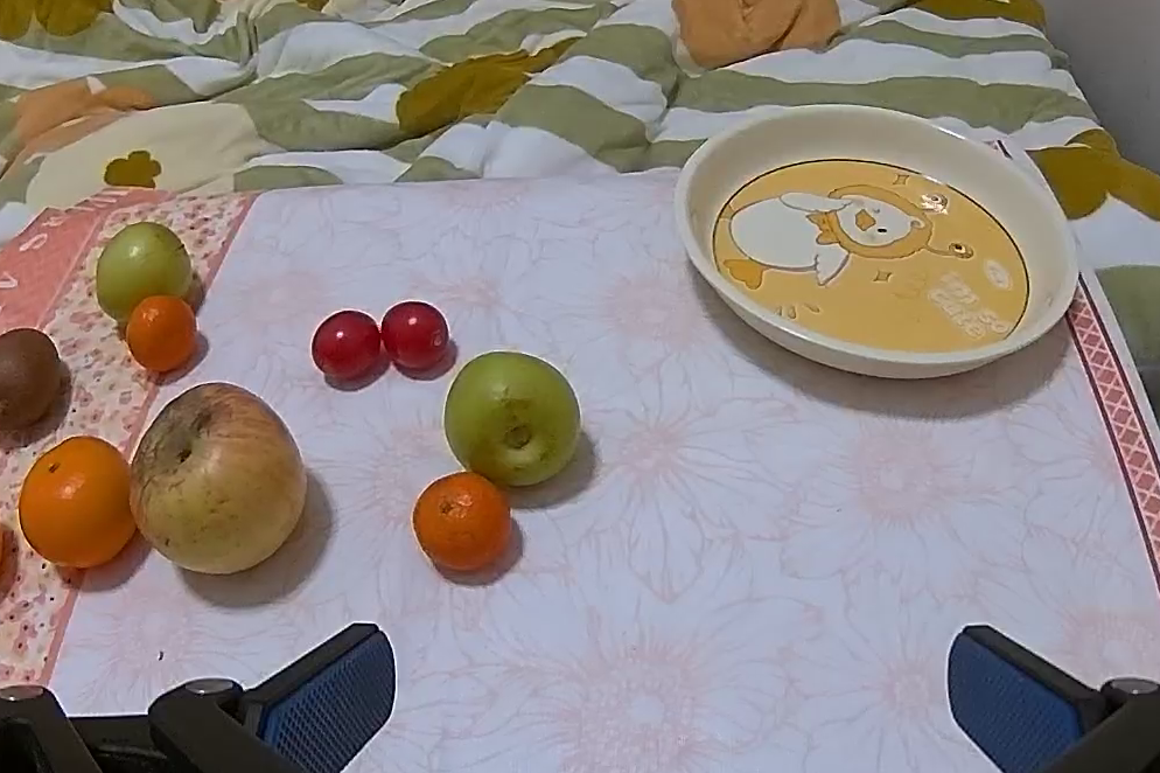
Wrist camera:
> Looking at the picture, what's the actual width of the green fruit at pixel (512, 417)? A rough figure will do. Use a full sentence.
From the image, the width of the green fruit at pixel (512, 417) is estimated at 0.05 m.
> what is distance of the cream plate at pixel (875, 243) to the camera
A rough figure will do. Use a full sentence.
Along the camera's viewing axis, the cream plate at pixel (875, 243) is 0.43 m out.
